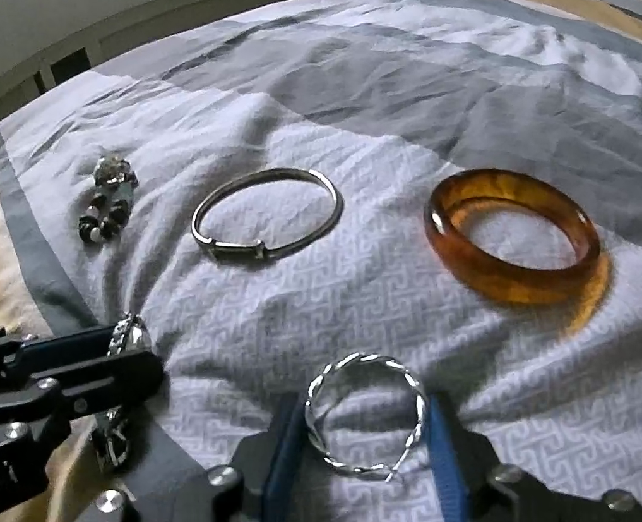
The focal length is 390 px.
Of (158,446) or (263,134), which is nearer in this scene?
(158,446)

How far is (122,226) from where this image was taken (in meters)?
0.185

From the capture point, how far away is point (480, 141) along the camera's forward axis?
7.94 inches

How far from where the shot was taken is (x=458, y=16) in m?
0.538

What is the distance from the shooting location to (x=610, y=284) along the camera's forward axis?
116mm

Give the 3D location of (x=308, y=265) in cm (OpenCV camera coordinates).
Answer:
(-0.5, 0.2, 14.7)

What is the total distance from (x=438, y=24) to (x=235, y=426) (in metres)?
0.571

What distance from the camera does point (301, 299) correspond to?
136 millimetres

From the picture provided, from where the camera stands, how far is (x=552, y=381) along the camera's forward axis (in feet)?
0.312

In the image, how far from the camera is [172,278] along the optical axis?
15.6 cm

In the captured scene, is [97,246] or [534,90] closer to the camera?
[97,246]

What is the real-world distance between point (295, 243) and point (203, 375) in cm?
6.4

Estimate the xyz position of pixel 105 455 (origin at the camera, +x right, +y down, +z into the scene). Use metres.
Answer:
(-0.074, 0.061, 0.103)

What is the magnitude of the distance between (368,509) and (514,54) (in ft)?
1.468

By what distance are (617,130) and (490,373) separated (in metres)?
0.234

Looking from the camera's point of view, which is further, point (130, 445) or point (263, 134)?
point (263, 134)

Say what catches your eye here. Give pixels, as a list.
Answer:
- twisted silver wire bangle [368, 419]

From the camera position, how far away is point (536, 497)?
0.192 ft
